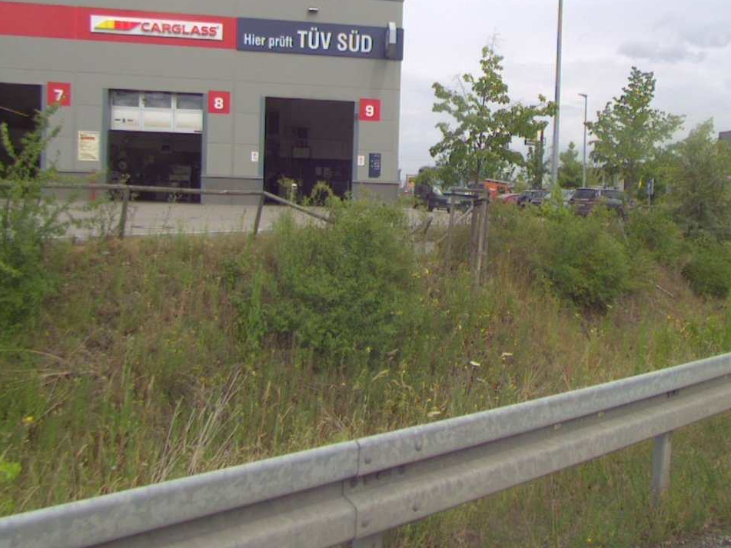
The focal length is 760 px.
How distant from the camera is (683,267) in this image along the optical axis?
873 inches

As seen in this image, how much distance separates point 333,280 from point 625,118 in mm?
13457

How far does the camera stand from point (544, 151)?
66.6m

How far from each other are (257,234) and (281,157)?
2417 cm

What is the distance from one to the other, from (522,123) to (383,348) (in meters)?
5.43

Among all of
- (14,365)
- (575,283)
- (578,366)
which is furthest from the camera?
(575,283)

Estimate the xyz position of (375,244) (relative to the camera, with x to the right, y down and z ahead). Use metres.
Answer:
(0.16, -0.44, 11.47)

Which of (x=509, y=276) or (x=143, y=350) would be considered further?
(x=509, y=276)

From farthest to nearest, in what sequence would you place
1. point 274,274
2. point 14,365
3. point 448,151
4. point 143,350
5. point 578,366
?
point 448,151 > point 578,366 > point 274,274 > point 143,350 > point 14,365

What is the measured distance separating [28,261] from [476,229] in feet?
29.5

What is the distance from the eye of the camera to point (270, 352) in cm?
969

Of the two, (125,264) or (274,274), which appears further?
(274,274)

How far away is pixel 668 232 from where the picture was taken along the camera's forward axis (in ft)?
73.1

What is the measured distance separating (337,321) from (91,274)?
11.0ft

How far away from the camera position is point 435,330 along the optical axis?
11.9 meters

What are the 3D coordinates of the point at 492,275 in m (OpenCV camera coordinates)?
(2.42, 0.02, 14.43)

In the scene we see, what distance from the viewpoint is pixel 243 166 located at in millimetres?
25170

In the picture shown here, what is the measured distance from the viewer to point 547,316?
14163 mm

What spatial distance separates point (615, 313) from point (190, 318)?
1076cm

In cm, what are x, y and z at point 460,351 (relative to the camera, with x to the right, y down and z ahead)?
(151, 118, 1207)

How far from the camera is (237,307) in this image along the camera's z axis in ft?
33.3

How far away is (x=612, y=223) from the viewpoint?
19674 mm

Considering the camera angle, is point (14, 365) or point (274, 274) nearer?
point (14, 365)
